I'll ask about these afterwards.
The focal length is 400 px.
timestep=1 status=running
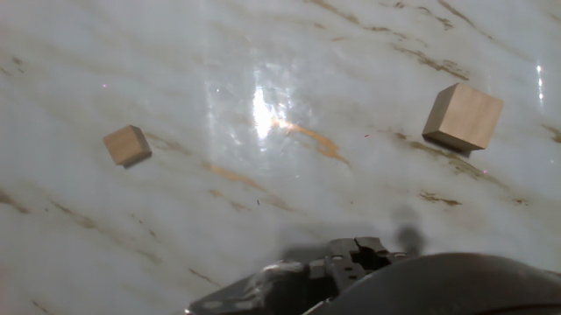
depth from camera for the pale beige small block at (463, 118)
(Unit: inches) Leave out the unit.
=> 15.0
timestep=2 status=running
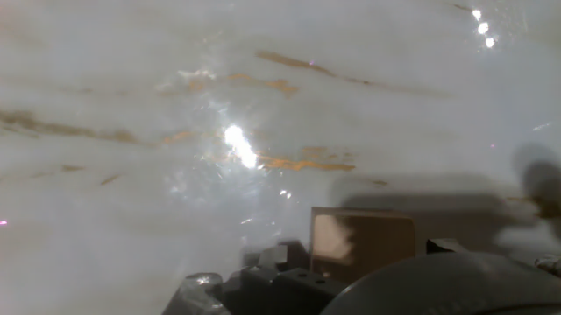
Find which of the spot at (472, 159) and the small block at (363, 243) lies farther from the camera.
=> spot at (472, 159)
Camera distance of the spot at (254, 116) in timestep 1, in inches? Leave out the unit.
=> 16.7
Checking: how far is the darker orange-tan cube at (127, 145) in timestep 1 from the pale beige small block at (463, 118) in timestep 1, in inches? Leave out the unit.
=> 12.8
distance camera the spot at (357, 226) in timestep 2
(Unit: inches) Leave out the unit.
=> 7.2
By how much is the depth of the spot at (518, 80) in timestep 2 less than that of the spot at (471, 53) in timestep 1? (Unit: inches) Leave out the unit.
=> 7.5
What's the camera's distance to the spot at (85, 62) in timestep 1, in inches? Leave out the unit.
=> 16.5
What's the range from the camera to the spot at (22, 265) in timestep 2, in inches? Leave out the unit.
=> 9.4
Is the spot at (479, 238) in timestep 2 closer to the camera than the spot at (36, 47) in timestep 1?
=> Yes.
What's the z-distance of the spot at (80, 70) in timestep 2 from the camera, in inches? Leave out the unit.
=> 9.7
